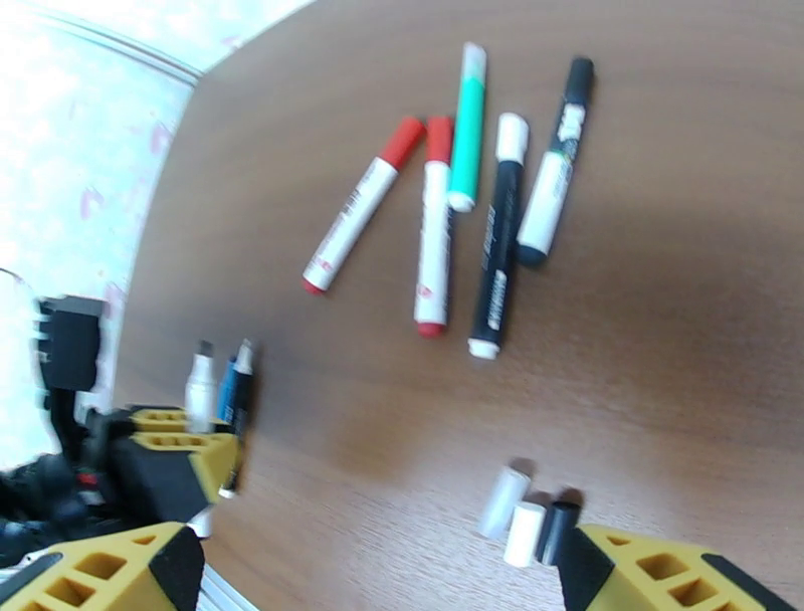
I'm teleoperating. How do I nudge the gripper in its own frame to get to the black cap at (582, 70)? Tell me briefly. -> Shift 11.3 cm right, 13.8 cm up and 18.9 cm forward.
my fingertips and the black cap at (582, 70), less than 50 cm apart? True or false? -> true
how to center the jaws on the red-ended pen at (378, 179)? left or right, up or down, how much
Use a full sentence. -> Centering the claw on the red-ended pen at (378, 179) means moving it 1.1 cm left and 5.4 cm up.
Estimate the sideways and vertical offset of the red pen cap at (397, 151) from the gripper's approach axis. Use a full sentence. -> It's 0.2 cm right and 7.4 cm up in the gripper's frame.
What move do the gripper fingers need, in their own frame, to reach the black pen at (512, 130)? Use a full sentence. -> From the current fingertip position, the black pen at (512, 130) is reached by moving 6.9 cm right, 9.2 cm up and 19.4 cm forward.
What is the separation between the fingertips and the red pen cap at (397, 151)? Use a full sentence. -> Right now, the red pen cap at (397, 151) is 25.1 cm from the gripper tips.
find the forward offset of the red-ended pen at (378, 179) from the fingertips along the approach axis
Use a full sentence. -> Looking down the gripper's axis, the fingertips are behind the red-ended pen at (378, 179) by 23.6 cm.
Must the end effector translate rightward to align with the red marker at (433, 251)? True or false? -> true
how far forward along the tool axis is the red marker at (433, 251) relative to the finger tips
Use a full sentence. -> The gripper's remaining advance to be level with the red marker at (433, 251) is 17.8 cm.
